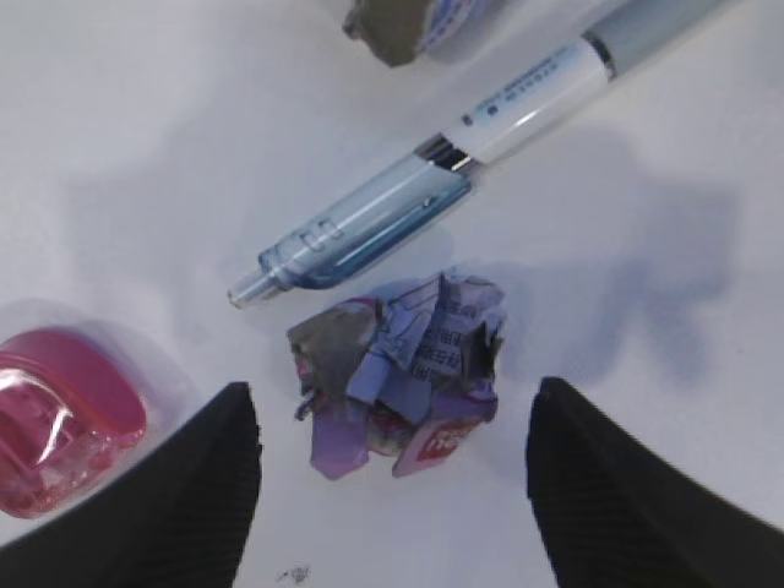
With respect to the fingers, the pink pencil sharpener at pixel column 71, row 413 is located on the left.
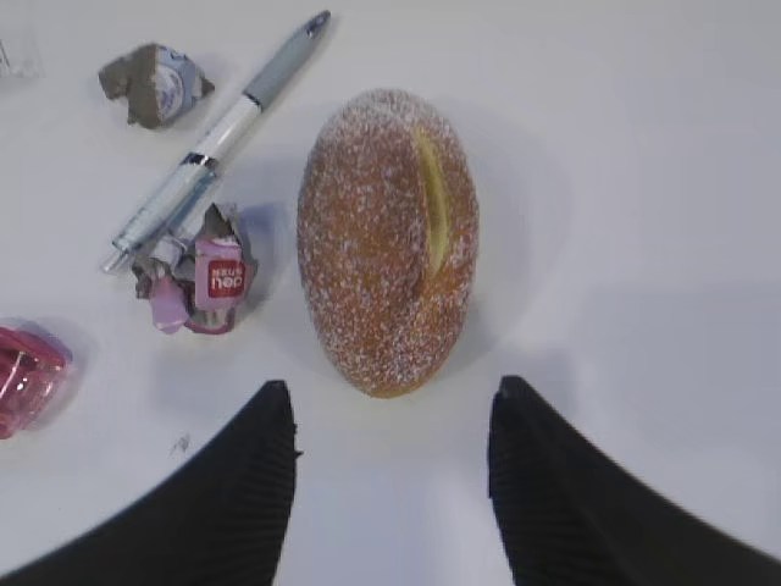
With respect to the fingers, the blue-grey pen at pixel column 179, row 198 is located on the left.
